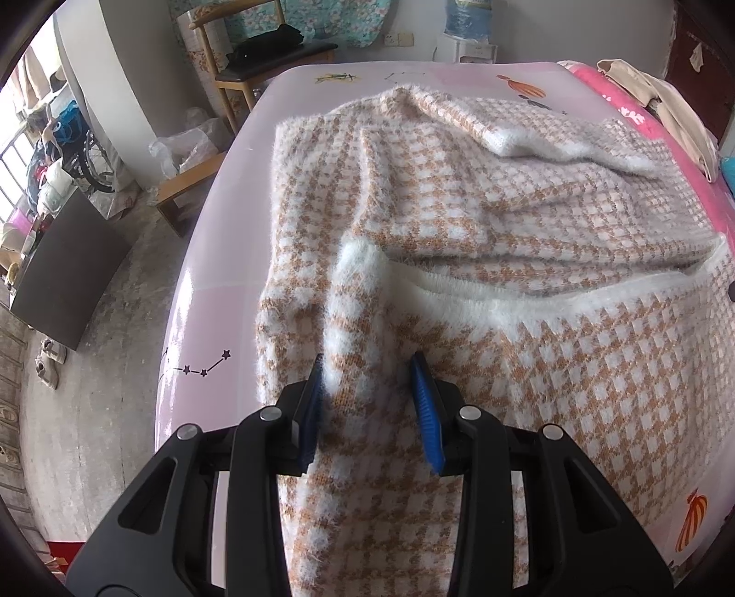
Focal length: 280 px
Q: Tell me the distance between the camera and the spot at (x=543, y=326). Answer in cm.
A: 10.9 cm.
Q: Tell me the distance between the camera and the spot at (x=408, y=196). Answer in cm.
A: 15.1 cm.
Q: Tell me the distance between the camera and the spot at (x=586, y=287). Answer in cm.
A: 11.8 cm.
Q: Tell me the distance between the camera and the spot at (x=253, y=163). Answer in cm.
A: 22.6 cm.
